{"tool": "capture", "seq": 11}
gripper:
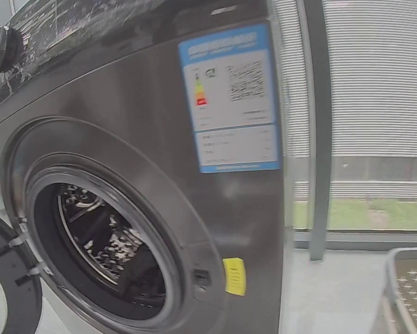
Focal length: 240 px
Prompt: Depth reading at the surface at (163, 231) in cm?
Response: 26.8 centimeters

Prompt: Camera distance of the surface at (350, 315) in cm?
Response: 60.5 centimeters

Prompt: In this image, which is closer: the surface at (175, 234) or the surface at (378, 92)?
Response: The surface at (175, 234)

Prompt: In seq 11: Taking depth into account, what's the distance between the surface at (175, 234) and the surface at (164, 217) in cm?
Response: 2.3 centimeters

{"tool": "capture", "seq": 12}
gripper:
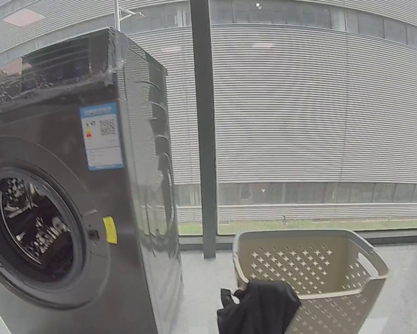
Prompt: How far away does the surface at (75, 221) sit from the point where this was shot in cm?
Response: 43.4 centimeters

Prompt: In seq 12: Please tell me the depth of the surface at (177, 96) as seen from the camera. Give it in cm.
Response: 107.3 centimeters

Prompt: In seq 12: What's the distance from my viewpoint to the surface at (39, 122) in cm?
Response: 38.5 centimeters

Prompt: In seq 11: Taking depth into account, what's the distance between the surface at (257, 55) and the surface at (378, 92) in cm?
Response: 85.0 centimeters

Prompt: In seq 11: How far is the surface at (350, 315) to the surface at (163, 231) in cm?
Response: 72.1 centimeters

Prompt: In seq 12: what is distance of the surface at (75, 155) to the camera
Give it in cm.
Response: 39.7 centimeters

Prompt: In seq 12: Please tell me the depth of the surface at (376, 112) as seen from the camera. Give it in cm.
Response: 111.3 centimeters

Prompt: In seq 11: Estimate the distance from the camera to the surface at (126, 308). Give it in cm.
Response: 40.7 centimeters

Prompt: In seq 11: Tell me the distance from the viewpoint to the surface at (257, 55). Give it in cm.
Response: 17.2 centimeters

